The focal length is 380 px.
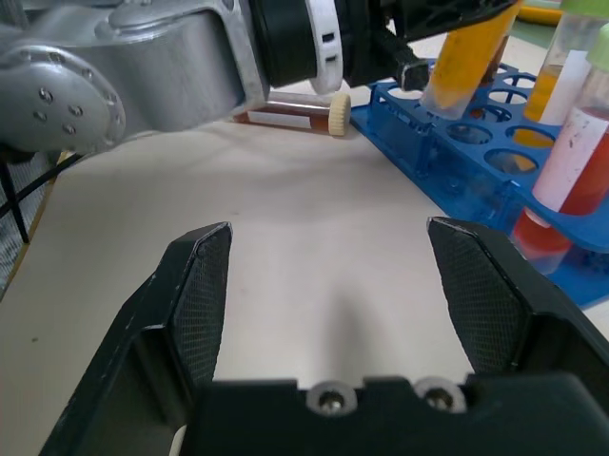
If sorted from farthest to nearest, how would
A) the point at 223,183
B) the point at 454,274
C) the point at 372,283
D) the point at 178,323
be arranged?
the point at 223,183 → the point at 372,283 → the point at 454,274 → the point at 178,323

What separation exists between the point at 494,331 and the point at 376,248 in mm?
135

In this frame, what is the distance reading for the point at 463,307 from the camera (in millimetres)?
84

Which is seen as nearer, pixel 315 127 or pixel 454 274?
pixel 454 274

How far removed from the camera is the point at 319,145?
29.2cm

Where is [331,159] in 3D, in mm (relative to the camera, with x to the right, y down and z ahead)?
(23, -51, 277)

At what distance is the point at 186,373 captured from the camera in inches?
2.59

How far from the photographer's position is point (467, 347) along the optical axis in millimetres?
82

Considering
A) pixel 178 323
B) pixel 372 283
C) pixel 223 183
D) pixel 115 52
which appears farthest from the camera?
pixel 223 183

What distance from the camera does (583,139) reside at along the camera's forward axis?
5.78 inches

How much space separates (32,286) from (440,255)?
0.197m

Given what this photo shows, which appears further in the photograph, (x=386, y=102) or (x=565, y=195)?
(x=386, y=102)

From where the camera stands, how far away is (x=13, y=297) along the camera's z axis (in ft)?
0.605

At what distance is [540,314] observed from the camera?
0.061m

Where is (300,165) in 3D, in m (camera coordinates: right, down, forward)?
(0.000, -0.045, 0.270)

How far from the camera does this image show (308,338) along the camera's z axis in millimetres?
164

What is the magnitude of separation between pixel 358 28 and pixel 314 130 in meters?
0.148

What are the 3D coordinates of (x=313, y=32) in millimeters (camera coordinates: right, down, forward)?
(6, -81, 155)

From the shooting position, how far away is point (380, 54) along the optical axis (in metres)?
0.168

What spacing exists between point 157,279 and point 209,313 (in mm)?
14

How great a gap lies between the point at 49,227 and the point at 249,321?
14.4 cm

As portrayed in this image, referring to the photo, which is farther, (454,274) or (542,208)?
(542,208)

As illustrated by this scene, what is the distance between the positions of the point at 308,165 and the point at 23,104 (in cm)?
16.9
